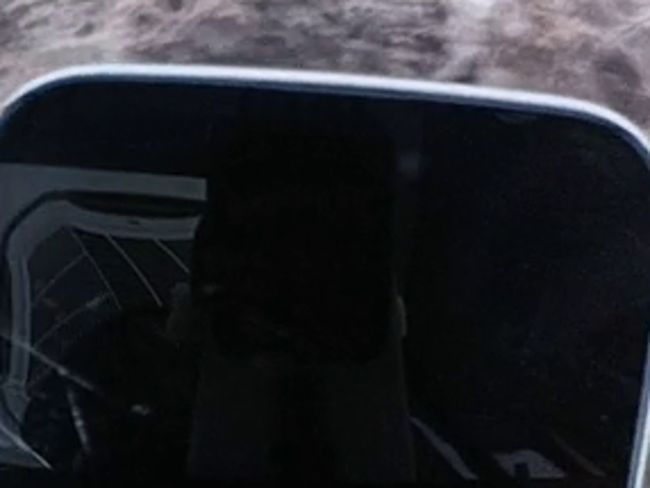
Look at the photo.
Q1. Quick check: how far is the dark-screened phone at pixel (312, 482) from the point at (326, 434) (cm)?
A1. 0.6

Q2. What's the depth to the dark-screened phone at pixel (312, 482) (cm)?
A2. 8.7

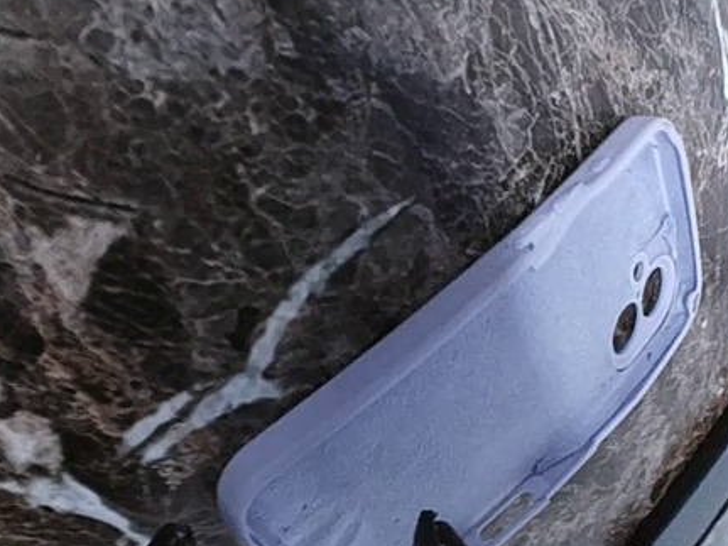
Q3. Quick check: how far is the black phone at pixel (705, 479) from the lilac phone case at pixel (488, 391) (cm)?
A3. 18.2

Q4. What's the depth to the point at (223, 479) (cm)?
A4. 10.6

